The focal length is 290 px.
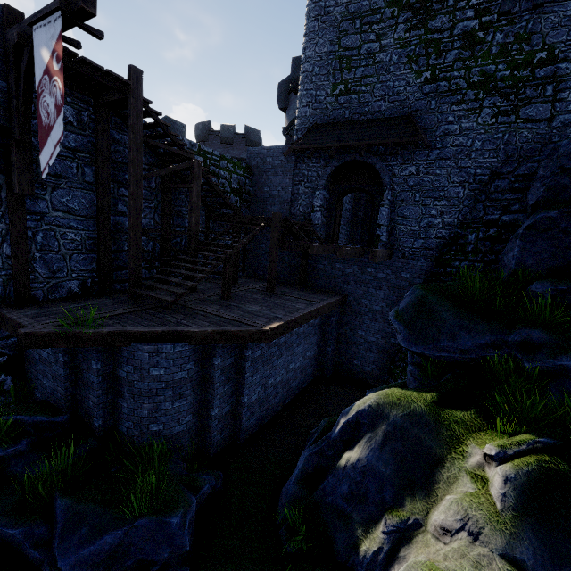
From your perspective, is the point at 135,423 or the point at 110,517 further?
the point at 135,423

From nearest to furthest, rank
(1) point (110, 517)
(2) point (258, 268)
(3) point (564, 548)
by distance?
(3) point (564, 548)
(1) point (110, 517)
(2) point (258, 268)

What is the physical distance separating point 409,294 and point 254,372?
5581 mm

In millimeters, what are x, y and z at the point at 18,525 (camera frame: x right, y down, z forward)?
(-4837, 4352, 5168)

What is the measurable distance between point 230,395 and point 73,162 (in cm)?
826

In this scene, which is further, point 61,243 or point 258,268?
point 258,268

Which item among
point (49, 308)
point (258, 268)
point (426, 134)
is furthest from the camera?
point (258, 268)

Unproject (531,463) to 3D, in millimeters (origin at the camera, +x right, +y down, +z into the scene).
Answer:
(4012, 2905, 4660)

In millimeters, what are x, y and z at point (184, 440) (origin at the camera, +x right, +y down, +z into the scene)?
(-2688, 4109, 7578)

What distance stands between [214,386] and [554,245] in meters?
9.74

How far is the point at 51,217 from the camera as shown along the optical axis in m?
8.15

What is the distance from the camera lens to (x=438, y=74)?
11.0 meters

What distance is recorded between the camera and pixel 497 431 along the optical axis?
5.54 m

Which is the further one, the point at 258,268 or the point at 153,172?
the point at 258,268

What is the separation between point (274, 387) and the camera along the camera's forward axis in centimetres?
1013

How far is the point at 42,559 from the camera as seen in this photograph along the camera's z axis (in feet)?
16.4

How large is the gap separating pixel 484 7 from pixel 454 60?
169cm

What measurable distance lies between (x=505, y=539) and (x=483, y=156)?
1145cm

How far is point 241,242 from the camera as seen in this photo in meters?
10.4

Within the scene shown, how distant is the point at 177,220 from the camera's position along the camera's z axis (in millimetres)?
11898

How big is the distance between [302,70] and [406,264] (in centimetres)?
1057

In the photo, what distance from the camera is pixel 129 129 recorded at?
791 centimetres

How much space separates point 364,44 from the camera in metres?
12.2
